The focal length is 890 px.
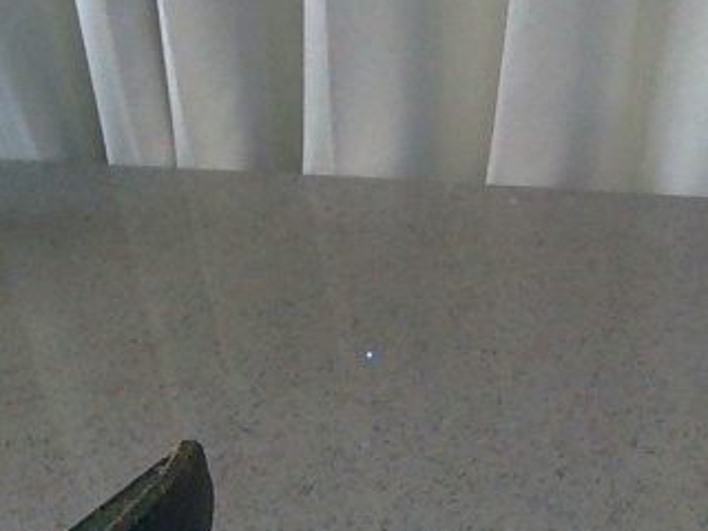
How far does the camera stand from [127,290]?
0.623 metres

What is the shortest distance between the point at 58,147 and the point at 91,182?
6.1 centimetres

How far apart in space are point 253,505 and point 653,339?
0.846ft

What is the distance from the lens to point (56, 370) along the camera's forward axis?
54.8cm

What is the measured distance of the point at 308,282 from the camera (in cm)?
61.6

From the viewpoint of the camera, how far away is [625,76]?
2.167ft

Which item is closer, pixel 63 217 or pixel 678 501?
pixel 678 501

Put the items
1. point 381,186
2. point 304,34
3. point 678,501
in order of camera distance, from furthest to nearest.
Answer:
point 381,186 → point 304,34 → point 678,501

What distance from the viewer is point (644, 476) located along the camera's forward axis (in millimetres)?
423

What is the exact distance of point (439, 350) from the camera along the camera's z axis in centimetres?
53.1

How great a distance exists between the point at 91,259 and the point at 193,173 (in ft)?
0.508

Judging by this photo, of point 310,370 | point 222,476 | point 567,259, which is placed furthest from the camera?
point 567,259

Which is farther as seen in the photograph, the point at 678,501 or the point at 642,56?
the point at 642,56

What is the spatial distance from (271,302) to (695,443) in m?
0.287

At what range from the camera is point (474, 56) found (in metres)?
0.687

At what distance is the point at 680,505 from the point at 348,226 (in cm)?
35.6

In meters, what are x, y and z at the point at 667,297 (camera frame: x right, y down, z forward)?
(0.207, 0.021, 0.563)

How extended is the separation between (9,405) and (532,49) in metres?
0.421

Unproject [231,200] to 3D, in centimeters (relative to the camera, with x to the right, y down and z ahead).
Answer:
(-9.8, -5.3, 74.2)

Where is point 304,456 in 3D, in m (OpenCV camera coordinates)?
(-0.025, 0.099, 0.461)

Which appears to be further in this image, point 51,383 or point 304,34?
point 304,34

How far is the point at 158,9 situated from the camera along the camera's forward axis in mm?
727

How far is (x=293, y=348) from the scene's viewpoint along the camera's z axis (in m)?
0.547
